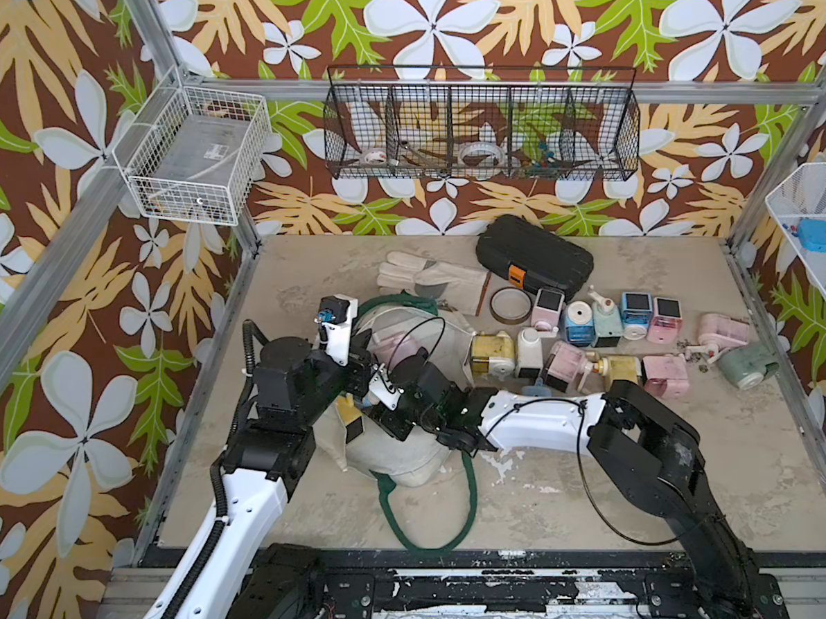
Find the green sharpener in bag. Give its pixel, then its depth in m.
(747, 365), 0.961 m
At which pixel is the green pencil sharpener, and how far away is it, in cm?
(608, 334), 100.0 cm
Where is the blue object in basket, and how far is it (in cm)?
(814, 235), 87.6 cm
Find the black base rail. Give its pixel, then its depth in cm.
(431, 588), 77.4 cm
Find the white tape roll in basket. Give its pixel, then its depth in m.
(476, 153), 1.004 m
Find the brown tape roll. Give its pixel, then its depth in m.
(509, 305), 1.111 m
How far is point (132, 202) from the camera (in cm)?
79.3
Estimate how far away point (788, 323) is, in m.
1.09
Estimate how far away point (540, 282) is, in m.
1.07
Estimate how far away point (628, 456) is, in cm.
52.3
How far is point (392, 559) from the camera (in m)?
0.81
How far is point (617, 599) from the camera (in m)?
0.77
